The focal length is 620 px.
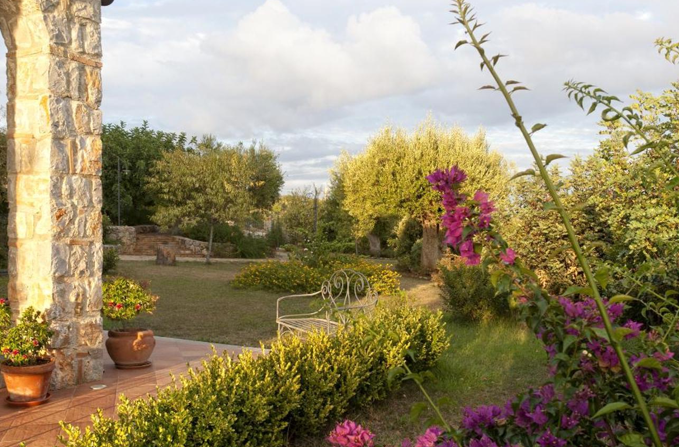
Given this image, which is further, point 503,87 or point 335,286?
point 335,286

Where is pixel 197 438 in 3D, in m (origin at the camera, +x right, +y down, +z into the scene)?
(-0.72, 1.10, 3.09)

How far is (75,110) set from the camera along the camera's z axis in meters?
4.57

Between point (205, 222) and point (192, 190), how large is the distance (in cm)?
131

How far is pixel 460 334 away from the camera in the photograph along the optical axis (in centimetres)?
789

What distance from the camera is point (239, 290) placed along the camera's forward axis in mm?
13367

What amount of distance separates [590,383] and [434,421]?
1.29 feet

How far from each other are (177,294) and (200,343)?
5.56 m

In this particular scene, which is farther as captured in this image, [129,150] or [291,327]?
[129,150]

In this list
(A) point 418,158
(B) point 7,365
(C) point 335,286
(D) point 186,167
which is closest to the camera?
(B) point 7,365

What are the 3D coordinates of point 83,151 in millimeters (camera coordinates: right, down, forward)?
(-1899, -528, 4637)

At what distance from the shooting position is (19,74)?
14.6ft

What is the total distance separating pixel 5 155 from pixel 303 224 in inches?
493

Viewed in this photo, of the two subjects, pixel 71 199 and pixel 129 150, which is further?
pixel 129 150

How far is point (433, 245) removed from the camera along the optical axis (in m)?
18.5

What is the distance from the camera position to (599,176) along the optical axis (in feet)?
23.5

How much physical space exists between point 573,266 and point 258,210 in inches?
669

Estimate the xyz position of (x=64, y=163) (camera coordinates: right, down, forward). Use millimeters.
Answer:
(-1966, -427, 4470)

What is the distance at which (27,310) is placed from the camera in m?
4.22

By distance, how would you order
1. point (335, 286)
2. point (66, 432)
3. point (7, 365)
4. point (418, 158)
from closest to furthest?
point (66, 432) → point (7, 365) → point (335, 286) → point (418, 158)

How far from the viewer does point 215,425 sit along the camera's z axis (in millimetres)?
3147

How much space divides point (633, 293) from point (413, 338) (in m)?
2.37

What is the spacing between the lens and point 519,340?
738cm
